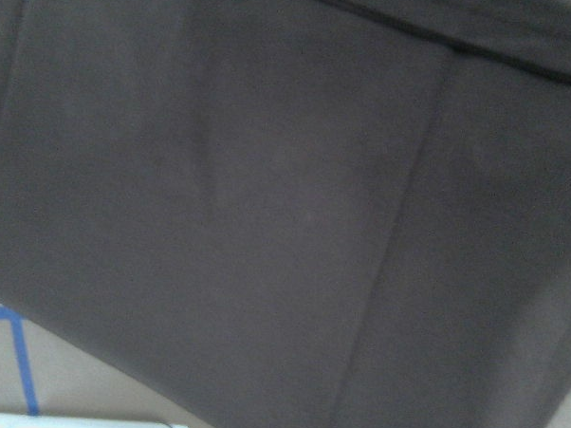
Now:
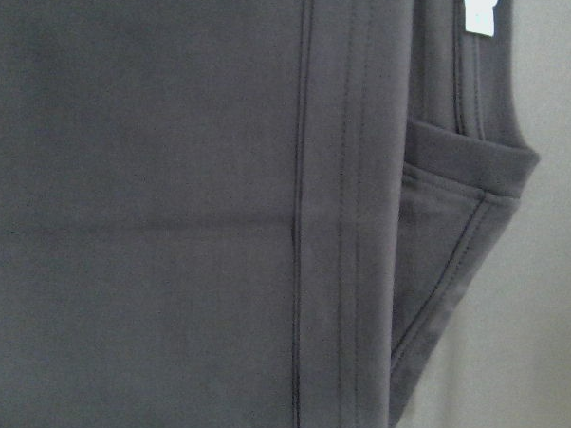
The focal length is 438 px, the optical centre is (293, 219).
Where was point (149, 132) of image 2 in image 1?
out of view
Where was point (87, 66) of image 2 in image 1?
out of view
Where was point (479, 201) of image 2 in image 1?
out of view
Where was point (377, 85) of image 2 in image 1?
out of view
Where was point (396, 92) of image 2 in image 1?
out of view
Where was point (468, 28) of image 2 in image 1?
out of view
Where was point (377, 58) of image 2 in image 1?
out of view
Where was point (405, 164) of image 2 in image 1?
out of view
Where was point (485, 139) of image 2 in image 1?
out of view
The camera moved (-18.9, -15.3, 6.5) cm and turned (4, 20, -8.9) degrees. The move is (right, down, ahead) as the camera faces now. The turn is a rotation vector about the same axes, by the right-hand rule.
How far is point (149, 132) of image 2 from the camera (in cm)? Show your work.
In image 1: out of view, so can't triangulate
Depth ~ 15.3 cm
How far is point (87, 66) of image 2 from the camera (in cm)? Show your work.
In image 1: out of view, so can't triangulate
Depth ~ 15.0 cm
